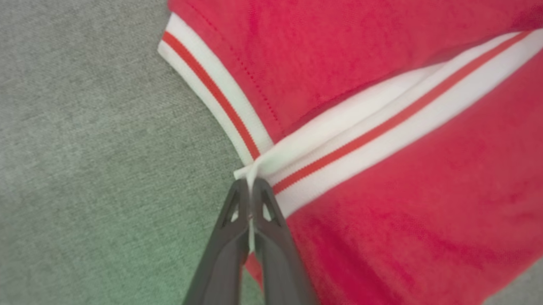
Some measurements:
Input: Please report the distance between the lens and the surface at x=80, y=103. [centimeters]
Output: 9.9 centimeters
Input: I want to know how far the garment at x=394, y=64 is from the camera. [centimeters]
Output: 10.6 centimeters
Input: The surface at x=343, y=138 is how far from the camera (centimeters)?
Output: 10.5 centimeters
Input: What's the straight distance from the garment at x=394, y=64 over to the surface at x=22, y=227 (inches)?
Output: 6.5 inches
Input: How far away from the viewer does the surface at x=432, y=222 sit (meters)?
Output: 0.108 meters
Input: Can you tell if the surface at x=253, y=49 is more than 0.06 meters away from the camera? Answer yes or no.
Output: yes
